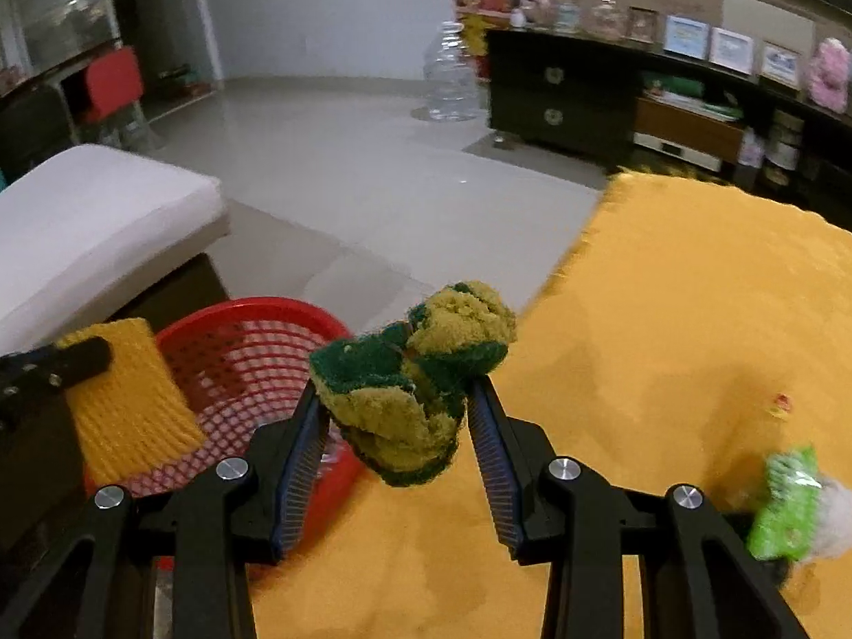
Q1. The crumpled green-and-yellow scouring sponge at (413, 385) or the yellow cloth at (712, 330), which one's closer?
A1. the crumpled green-and-yellow scouring sponge

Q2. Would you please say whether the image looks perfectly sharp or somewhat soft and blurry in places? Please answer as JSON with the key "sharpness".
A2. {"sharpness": "somewhat soft and blurry in places"}

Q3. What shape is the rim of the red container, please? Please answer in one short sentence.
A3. The rim of the red container is round.

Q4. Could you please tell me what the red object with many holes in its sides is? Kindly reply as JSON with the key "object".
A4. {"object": "plastic basket"}

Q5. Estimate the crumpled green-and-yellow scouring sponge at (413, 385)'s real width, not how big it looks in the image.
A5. 4.9cm

